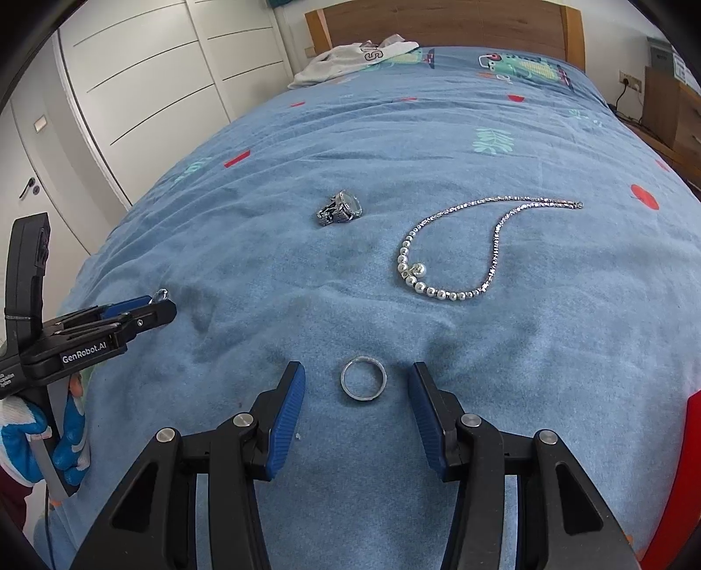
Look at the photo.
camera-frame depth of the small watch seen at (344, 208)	18.7 cm
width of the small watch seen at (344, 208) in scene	3.3 cm
